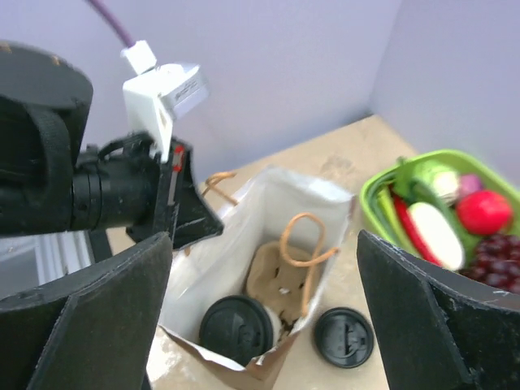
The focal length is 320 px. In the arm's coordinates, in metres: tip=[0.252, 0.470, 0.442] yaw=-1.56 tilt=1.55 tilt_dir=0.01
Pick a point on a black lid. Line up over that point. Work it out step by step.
Black lid: pixel (344, 335)
Going straight down, the gripper lands at: (265, 386)
Error right in the image: about 0.127 m
Error up in the image: about 0.071 m
Image right, in the arm's axes = (cos(yaw), sin(yaw)) = (cos(-1.56), sin(-1.56)) = (0.011, -1.000)
Image up, in the arm's axes = (-sin(yaw), cos(yaw)) = (1.000, 0.011)
Move = error right * image right + error up * image up = 0.127 * (0.011, -1.000) + 0.071 * (1.000, 0.011) = (0.072, -0.126) m
Target = tip + move = (0.252, 0.470) + (0.072, -0.126) = (0.324, 0.344) m
Distance to move = sqrt(0.072^2 + (-0.126)^2) = 0.145 m
Lined up before moving (within 0.02 m)? 0.145 >= 0.02, so no
